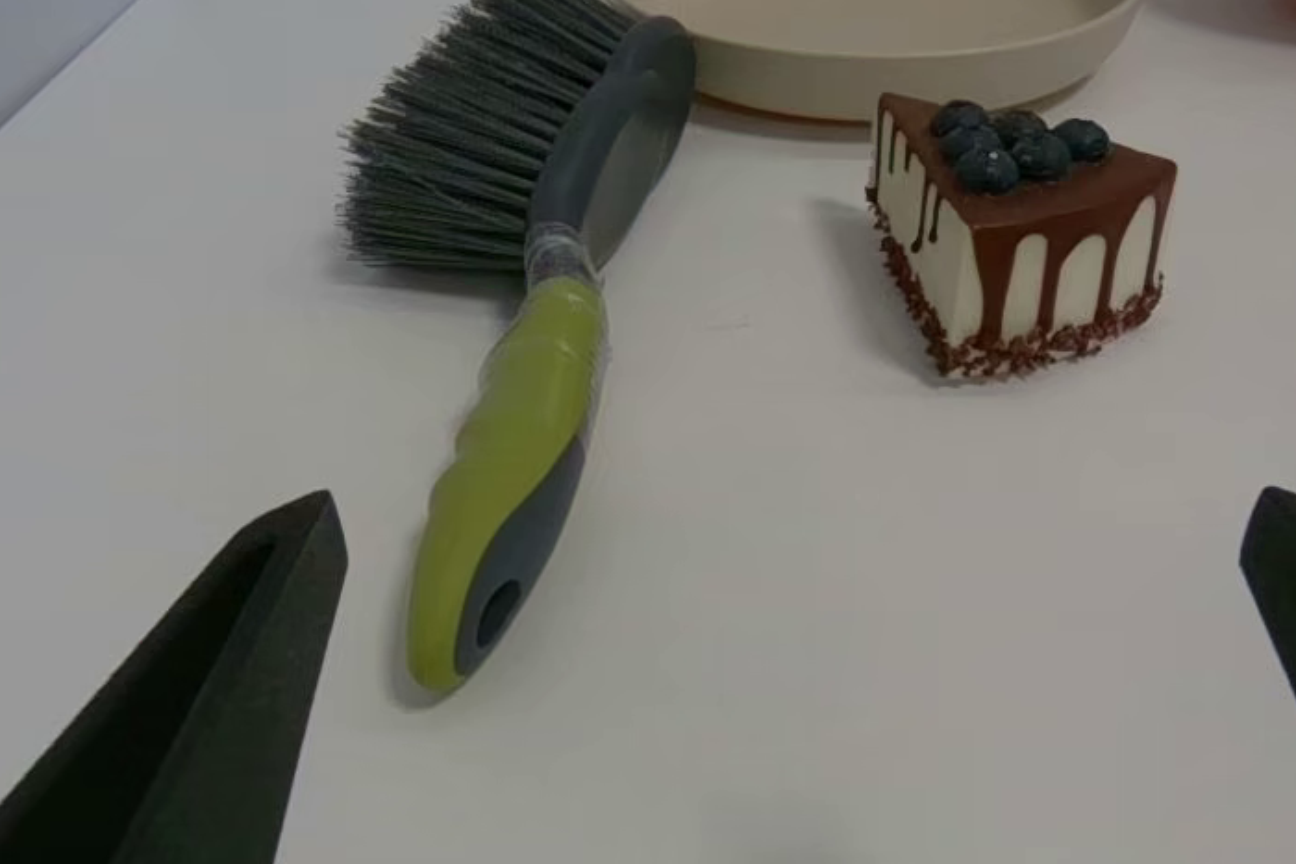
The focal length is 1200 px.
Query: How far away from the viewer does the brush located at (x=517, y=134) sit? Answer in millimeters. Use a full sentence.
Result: Along the camera's viewing axis, the brush located at (x=517, y=134) is 345 millimeters out.
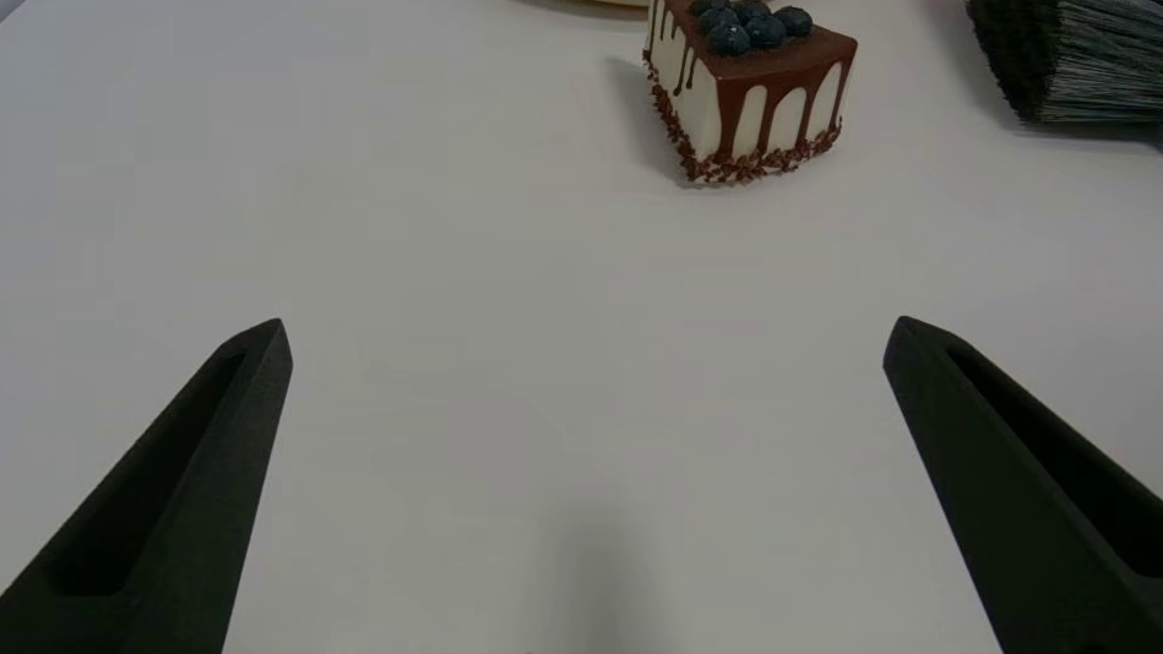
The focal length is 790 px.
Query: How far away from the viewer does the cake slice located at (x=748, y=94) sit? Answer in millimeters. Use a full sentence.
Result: Along the camera's viewing axis, the cake slice located at (x=748, y=94) is 280 millimeters out.
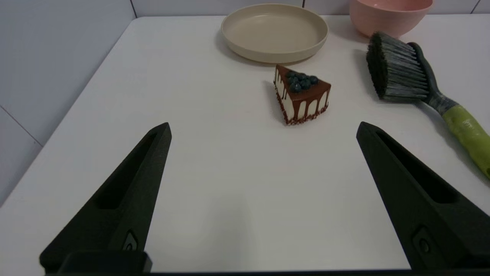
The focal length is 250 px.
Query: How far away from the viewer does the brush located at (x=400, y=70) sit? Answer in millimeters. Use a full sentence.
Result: Along the camera's viewing axis, the brush located at (x=400, y=70) is 362 millimeters out.
